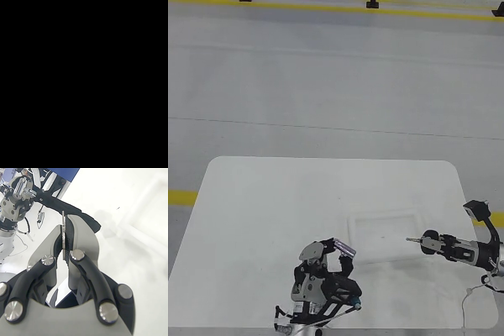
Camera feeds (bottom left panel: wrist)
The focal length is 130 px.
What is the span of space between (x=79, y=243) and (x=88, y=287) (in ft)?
0.115

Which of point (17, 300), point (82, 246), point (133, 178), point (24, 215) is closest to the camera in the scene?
point (17, 300)

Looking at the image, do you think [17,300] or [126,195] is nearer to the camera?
[17,300]

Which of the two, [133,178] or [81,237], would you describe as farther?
[133,178]

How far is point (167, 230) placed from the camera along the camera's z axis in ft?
0.970

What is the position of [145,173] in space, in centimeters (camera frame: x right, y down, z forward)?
(18.7, -23.2, 37.9)

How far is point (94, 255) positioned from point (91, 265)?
0.062 ft

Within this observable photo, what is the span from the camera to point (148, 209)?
1.086 feet

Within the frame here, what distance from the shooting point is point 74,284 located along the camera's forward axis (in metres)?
0.099

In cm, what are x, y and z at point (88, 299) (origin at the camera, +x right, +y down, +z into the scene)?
(0.3, 2.6, 8.2)

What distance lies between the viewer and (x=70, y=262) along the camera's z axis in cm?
9.2

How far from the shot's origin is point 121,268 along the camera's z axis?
364 mm

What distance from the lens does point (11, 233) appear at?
1.193 feet

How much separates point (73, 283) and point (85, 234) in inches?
1.52

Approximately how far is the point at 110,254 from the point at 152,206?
0.163 meters

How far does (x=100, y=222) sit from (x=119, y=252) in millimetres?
138

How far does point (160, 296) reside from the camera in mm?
291

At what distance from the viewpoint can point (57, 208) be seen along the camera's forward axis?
290 mm

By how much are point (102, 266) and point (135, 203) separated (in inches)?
7.64

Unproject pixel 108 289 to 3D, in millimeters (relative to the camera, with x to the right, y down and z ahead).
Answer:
(13, 19, 76)

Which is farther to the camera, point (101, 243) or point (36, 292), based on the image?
point (101, 243)

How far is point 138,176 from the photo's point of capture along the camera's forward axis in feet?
1.295

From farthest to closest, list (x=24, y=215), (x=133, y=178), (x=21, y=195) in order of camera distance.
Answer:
1. (x=133, y=178)
2. (x=24, y=215)
3. (x=21, y=195)
